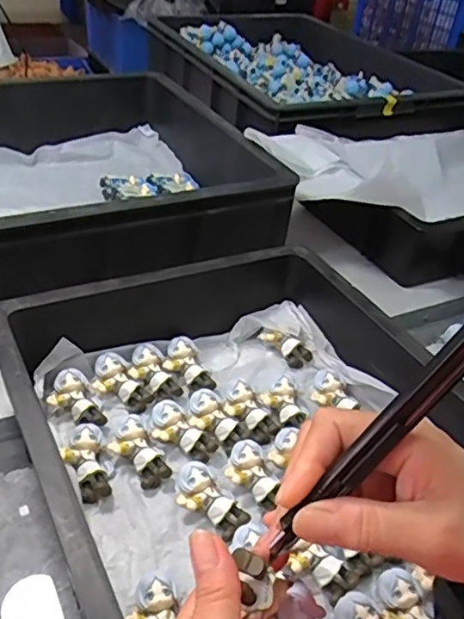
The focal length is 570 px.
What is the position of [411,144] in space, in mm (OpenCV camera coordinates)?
(283, -259, 926)

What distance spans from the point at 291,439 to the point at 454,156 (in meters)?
0.694

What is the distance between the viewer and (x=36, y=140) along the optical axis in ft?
2.838

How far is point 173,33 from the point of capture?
1.148 m

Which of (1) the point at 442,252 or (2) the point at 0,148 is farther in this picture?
(2) the point at 0,148

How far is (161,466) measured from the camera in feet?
1.447

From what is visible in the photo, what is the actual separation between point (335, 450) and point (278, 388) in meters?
0.270

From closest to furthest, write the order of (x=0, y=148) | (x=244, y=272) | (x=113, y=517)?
(x=113, y=517)
(x=244, y=272)
(x=0, y=148)

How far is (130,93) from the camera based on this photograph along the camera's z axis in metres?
0.913

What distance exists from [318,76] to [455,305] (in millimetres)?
649

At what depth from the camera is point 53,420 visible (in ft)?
1.593

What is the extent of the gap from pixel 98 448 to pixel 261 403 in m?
0.155

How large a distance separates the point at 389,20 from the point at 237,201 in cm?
198.2

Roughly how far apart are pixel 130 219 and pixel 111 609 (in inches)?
15.76

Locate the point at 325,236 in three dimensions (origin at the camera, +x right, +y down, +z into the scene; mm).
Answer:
(135, -105, 836)

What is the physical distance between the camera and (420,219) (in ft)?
2.231

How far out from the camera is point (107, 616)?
271 mm

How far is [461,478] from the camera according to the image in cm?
24.5

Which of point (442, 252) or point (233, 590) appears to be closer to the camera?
point (233, 590)

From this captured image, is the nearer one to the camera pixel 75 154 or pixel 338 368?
pixel 338 368

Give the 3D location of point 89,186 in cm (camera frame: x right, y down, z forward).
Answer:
(-20.9, -18.0, 84.4)

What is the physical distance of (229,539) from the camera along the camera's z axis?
40.1 centimetres

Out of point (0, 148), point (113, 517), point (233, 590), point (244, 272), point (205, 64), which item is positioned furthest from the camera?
point (205, 64)
